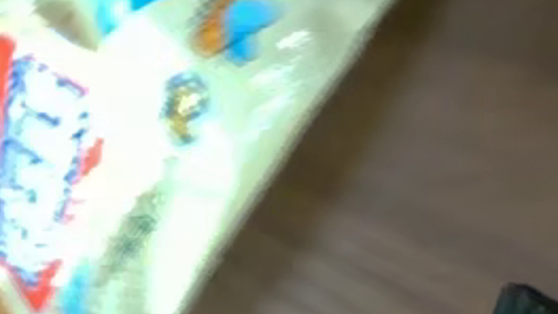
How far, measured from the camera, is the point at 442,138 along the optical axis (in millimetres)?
159

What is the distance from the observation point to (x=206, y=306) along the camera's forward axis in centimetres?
21.4

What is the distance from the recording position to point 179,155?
165 mm

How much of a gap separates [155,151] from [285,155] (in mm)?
34

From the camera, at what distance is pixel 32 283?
8.03 inches

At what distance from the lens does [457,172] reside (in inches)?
6.28

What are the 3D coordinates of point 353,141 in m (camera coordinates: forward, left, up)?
(0.170, -0.017, 0.004)

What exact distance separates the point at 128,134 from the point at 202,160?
0.021 m

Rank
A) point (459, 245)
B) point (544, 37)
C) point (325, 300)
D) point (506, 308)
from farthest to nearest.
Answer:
1. point (325, 300)
2. point (459, 245)
3. point (544, 37)
4. point (506, 308)

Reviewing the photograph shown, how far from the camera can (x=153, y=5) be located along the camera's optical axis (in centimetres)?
15.3

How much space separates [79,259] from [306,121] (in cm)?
7.5

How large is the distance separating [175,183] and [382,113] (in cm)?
5.2

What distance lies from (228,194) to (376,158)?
0.036 m

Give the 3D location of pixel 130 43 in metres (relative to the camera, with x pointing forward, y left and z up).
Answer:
(0.160, 0.035, 0.027)

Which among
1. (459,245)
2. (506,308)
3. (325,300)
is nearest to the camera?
(506,308)

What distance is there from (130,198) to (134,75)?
3.4 centimetres

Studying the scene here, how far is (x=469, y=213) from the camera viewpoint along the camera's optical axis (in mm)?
160

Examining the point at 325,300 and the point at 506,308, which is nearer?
the point at 506,308

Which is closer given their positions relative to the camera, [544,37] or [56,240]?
[544,37]

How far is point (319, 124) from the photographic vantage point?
0.173m

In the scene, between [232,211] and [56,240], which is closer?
[232,211]

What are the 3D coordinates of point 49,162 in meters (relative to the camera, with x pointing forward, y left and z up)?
(0.185, 0.064, -0.002)

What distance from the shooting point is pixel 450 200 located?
16.2cm
